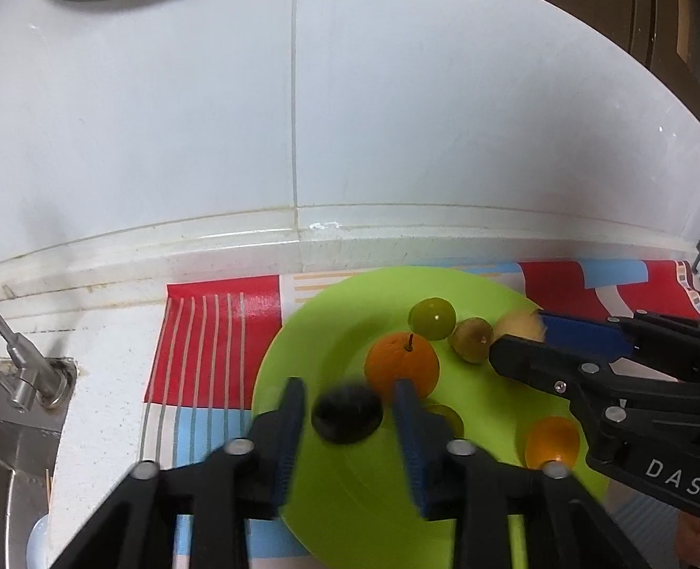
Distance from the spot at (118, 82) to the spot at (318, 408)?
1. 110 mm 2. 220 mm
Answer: 2
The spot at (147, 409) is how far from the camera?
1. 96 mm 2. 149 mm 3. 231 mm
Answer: 2
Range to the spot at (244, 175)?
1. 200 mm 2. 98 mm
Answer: 1
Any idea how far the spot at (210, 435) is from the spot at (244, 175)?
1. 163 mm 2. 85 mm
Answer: 1
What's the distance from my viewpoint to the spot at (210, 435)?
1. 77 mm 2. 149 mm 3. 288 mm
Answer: 2
